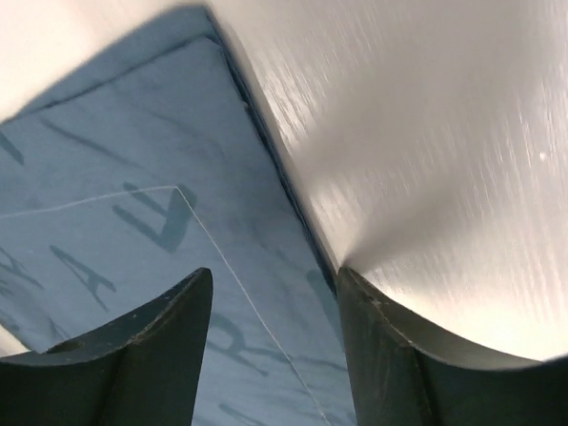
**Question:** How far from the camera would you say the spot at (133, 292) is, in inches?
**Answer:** 9.3 inches

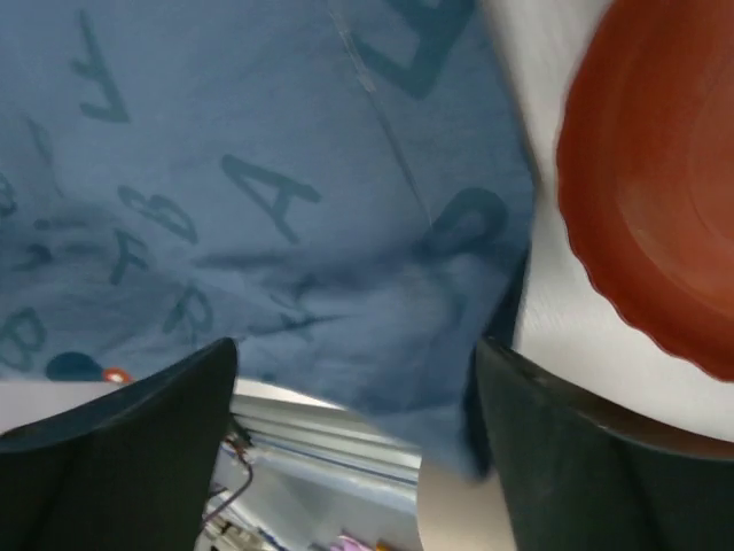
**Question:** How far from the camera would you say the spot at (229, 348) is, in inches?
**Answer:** 5.4 inches

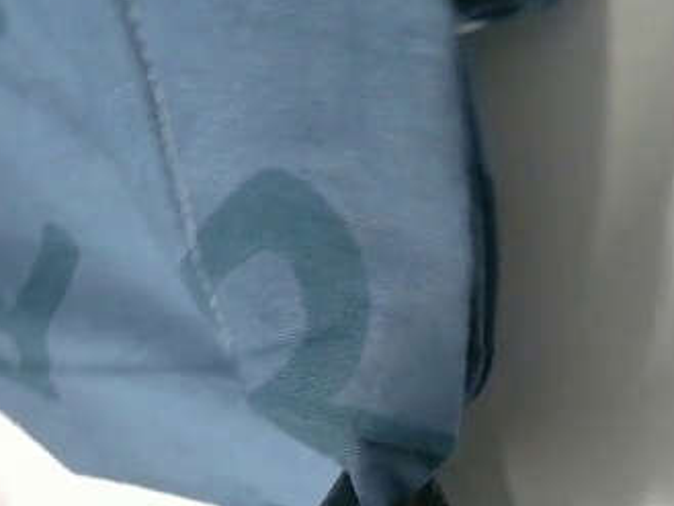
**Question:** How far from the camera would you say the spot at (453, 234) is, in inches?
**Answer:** 3.9 inches

